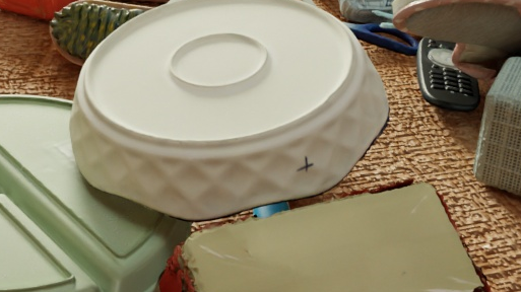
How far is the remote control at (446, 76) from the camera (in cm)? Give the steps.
Opposite edges: (447, 42), (447, 110)
True span across the view ≈ 6.0 cm
Apparent span = 110 - 42 = 68 px
Focal length ≈ 930 px
Distance = focal length * true span / apparent span = 930 * 6.0 / 68 = 82.1 cm
